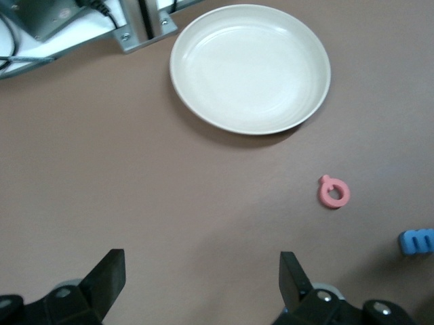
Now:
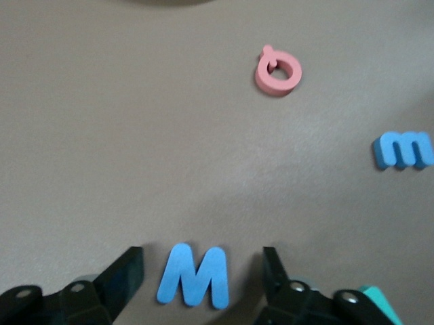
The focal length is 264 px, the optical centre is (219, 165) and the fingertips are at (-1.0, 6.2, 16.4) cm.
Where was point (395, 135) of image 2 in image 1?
[414, 232]
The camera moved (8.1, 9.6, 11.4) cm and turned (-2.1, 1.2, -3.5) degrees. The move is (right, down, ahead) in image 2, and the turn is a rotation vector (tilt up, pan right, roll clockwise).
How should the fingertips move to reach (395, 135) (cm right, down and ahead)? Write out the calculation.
Same point in image 1: (414, 232)
Lens distortion: small
Corrected for the turn = (414, 232) rotated by (2.1, -1.2, 3.5) degrees = (400, 232)
Shift in y = 232 - 135 = 97 px
Pixels from centre = 232 - 165 = 67 px
Depth = (focal length · move down - pixels from centre · move ahead) / shift = (264 · 9.6 - 67 · 11.4) / 97 = (2534.4 - 763.8) / 97 = 1770.6 / 97 = 18.3 cm
Right of the camera ≈ 12.4 cm
Down from the camera ≈ -2.1 cm
Offset = (right, down, depth) - fingertips = (12.4, -2.1, 18.3) - (-1.0, 6.2, 16.4) = (13.4, -8.3, 1.9) cm
Between the fingers? no
